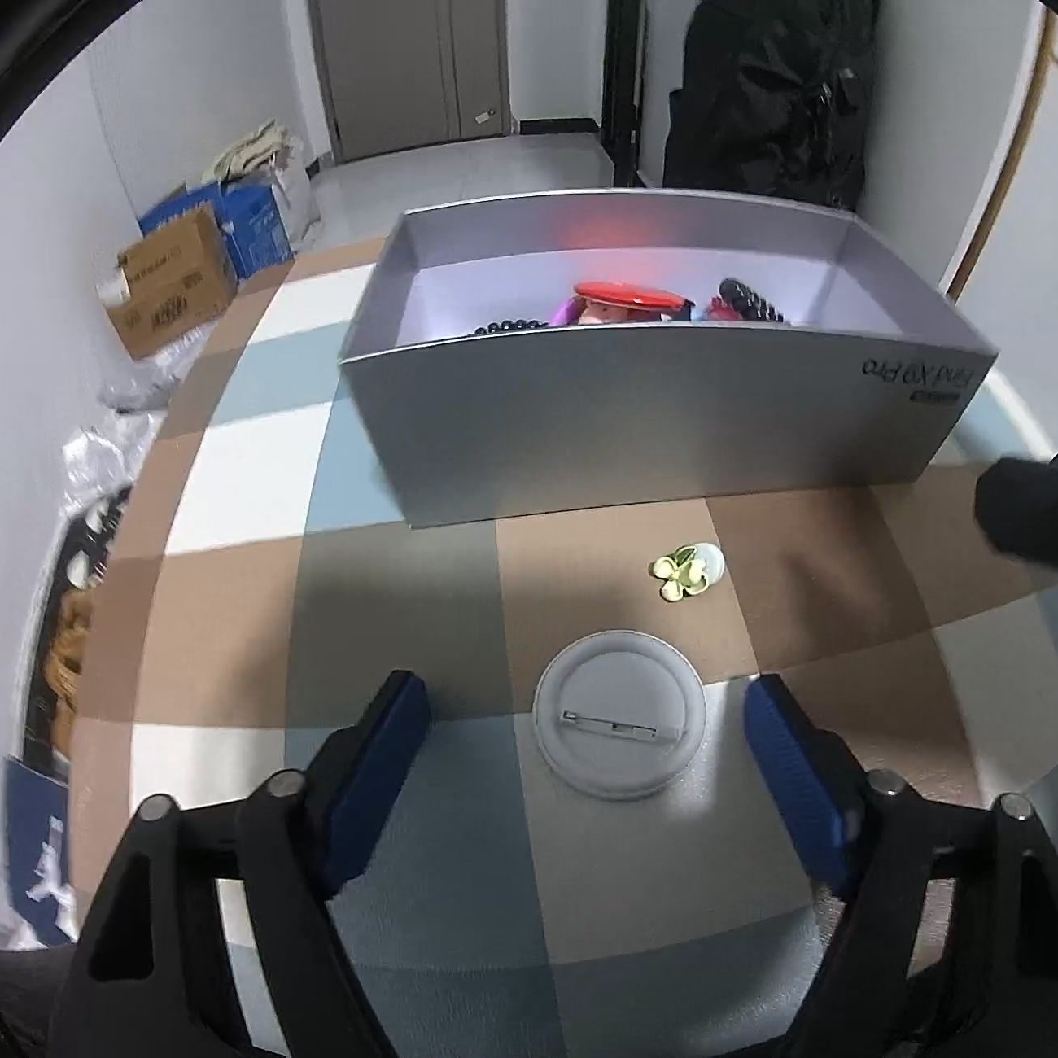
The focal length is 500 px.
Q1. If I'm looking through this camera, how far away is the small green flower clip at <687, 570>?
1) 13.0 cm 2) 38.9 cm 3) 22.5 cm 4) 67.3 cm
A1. 1)

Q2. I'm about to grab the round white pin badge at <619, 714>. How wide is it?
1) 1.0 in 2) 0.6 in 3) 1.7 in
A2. 3)

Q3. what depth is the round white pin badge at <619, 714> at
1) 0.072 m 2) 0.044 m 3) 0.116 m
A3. 3)

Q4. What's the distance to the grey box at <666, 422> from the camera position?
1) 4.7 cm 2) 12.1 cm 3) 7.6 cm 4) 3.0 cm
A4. 2)

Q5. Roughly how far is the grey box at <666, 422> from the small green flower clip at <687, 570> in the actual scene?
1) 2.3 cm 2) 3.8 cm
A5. 2)

